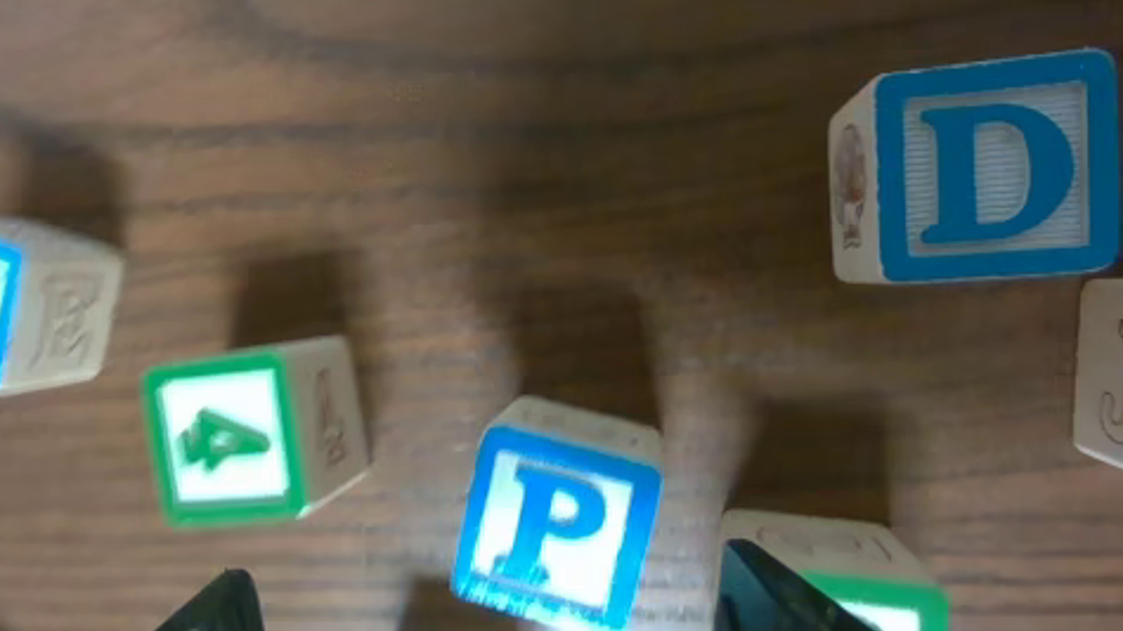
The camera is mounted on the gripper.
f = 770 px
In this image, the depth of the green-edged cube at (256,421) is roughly 0.136 metres.
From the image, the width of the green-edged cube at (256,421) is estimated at 0.040 metres.
